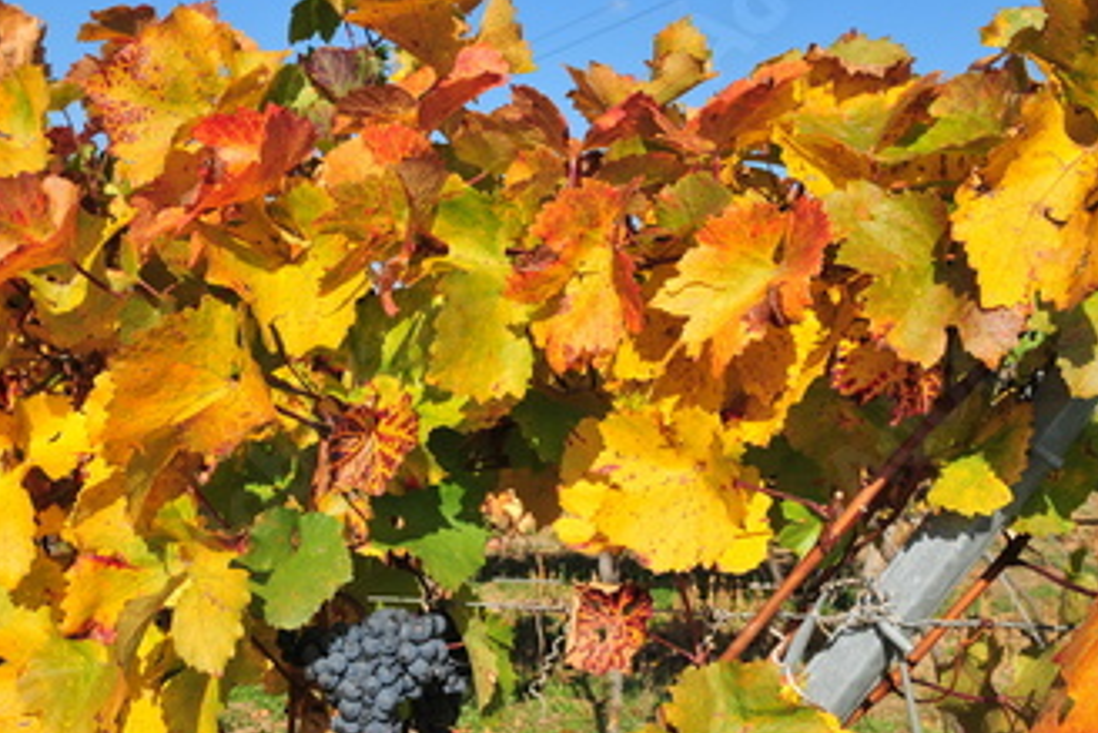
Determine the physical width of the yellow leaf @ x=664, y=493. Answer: It's about 141 millimetres across.
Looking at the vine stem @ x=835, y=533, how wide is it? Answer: About 11 millimetres, judging by the image.
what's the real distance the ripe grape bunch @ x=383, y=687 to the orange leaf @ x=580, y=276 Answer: Estimated: 312 millimetres.
